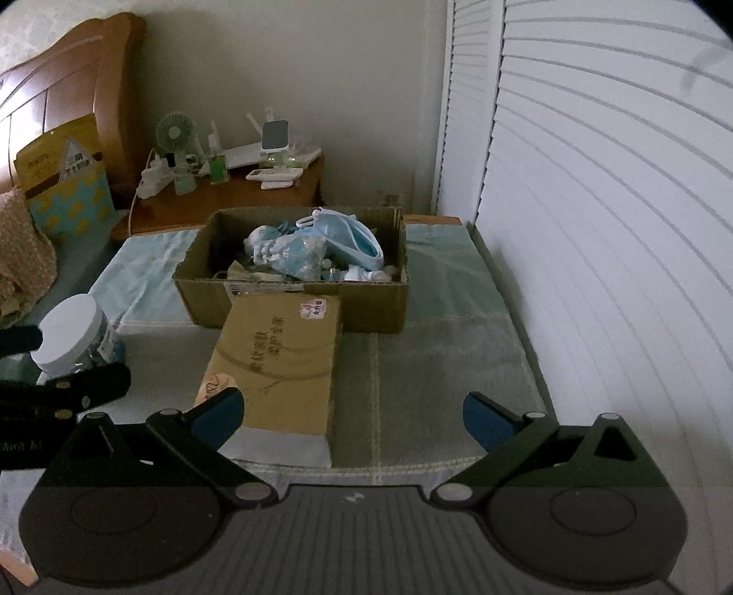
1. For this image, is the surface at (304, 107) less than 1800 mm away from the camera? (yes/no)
Yes.
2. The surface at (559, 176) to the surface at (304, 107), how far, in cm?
About 79 cm.
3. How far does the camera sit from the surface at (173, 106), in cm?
About 77 cm.
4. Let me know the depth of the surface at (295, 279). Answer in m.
About 0.33 m.
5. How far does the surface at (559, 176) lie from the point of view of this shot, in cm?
About 26 cm.
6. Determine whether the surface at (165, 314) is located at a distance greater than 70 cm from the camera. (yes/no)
No.
